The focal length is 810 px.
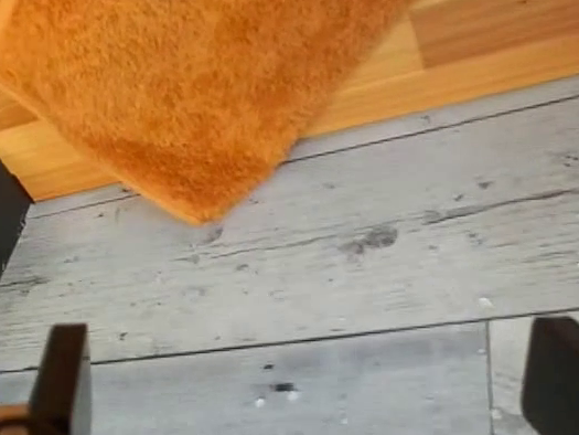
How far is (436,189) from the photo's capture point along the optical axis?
0.328m

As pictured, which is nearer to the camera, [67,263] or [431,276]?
[431,276]

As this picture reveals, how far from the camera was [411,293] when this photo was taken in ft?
0.979

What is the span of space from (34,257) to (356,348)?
19.0cm

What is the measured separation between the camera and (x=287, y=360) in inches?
11.72

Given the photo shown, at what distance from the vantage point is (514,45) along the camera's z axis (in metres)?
0.342

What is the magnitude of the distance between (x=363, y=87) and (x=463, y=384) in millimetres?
146

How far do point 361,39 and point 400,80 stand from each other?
26mm

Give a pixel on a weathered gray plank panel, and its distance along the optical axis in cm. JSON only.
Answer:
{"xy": [355, 251], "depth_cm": 32.2}

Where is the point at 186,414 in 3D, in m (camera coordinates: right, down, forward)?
(-0.038, 0.073, 0.296)

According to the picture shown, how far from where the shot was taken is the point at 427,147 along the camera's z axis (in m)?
0.344

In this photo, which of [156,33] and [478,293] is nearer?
[478,293]

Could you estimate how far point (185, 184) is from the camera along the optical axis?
369 mm

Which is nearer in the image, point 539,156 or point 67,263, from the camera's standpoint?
point 539,156

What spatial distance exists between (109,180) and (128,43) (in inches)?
3.50

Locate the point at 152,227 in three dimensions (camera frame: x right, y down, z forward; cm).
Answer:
(-6.5, 0.5, 37.9)

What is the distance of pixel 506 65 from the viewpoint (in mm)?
346

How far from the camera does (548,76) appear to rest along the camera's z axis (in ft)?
1.150
